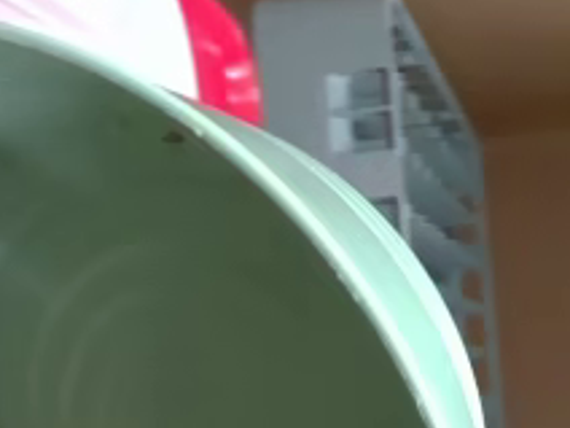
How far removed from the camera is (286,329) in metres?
0.132

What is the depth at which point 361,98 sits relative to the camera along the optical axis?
62.2cm

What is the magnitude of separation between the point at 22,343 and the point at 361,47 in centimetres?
50.4

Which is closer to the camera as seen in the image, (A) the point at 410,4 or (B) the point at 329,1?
(B) the point at 329,1

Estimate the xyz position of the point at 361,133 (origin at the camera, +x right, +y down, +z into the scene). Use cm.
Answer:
(5.5, -5.6, 61.8)

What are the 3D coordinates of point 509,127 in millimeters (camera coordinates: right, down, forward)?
(304, -117, 1158)

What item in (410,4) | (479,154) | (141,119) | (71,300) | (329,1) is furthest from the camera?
(479,154)

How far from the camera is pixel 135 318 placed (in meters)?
0.145

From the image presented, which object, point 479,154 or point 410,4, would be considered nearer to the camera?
point 410,4

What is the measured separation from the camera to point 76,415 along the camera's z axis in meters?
0.151

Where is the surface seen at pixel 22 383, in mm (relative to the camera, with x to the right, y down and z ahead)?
(-41, 27, 153)

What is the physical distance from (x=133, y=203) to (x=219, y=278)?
0.056 feet

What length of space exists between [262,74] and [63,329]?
0.509 meters

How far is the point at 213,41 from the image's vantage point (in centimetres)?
56.2

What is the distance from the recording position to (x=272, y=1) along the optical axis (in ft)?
2.146

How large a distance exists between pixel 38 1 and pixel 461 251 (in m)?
0.823

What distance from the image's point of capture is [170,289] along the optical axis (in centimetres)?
14.1

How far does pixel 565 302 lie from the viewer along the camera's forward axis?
1.125 metres

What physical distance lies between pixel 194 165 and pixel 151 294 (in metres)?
0.026

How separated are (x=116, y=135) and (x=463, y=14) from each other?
2.563 ft

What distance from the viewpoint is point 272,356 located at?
134 mm

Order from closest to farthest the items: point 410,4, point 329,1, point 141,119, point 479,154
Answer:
point 141,119 < point 329,1 < point 410,4 < point 479,154
